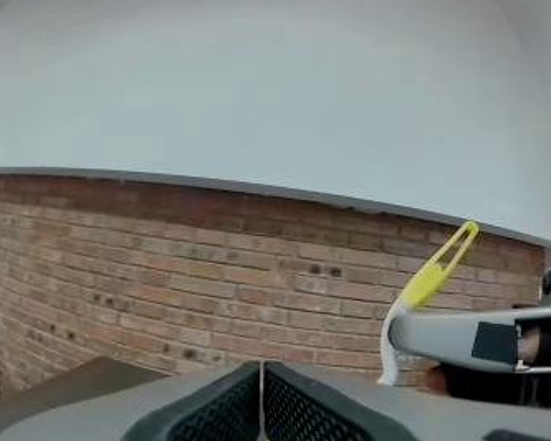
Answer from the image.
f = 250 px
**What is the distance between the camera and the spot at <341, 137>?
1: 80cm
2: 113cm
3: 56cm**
1

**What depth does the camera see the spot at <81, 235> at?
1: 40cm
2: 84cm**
2

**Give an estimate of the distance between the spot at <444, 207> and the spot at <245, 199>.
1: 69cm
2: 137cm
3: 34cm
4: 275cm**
1

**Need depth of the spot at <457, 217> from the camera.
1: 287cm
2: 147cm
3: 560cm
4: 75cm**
4

